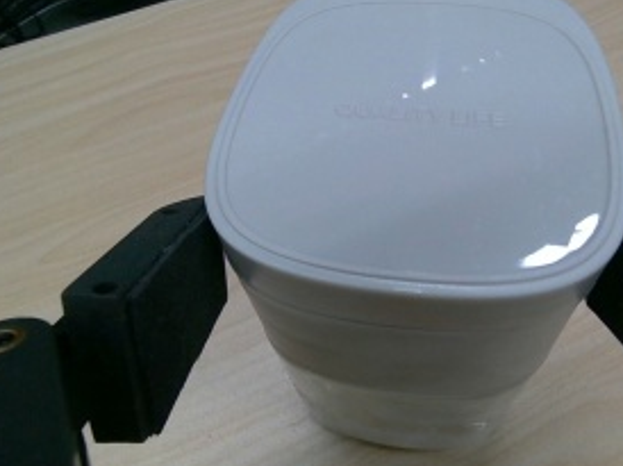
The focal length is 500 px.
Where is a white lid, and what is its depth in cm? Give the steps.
Pixel: (419, 155)
Opposite edges: (219, 131), (621, 131)
Size in the image = 621 - 219 = 402 px
True size ~ 7.3 cm
Depth = focal length * true size / size in the image = 500 * 7.3 / 402 = 9.1 cm
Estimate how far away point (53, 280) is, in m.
0.210
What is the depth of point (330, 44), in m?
0.100
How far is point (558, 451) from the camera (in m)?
0.164
